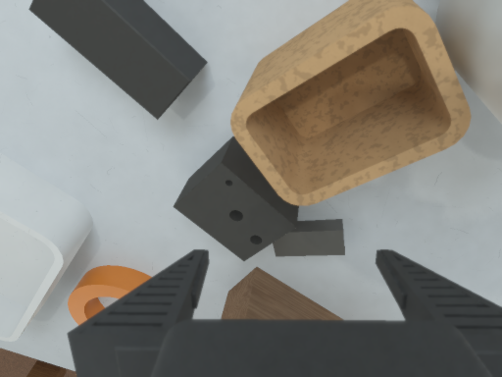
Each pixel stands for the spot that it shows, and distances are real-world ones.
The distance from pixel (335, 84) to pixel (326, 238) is 113 mm.
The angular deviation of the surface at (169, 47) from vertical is 0°.
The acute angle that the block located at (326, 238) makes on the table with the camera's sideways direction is 12°.
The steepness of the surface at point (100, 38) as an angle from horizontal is 0°.
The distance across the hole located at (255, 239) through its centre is 9 mm.
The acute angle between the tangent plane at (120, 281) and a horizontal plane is 90°.
